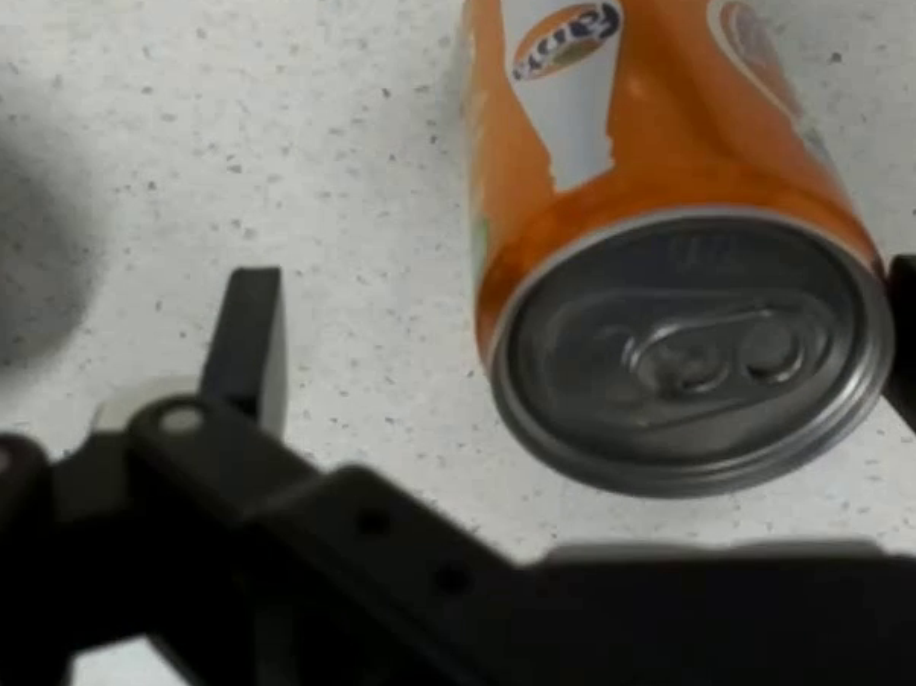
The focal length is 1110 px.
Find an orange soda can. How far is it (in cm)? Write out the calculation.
Position in the image: (633, 87)
Edge pixels: (475, 288), (801, 123)
Size in pixels = √((801 − 475)² + (288 − 123)²) = 365 px
True size ≈ 5.1 cm
Depth = focal length × true size / size in pixels = 1110 × 5.1 / 365 = 15.5 cm
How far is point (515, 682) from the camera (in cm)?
7.2
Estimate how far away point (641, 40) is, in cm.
16.8
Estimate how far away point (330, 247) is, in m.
0.28
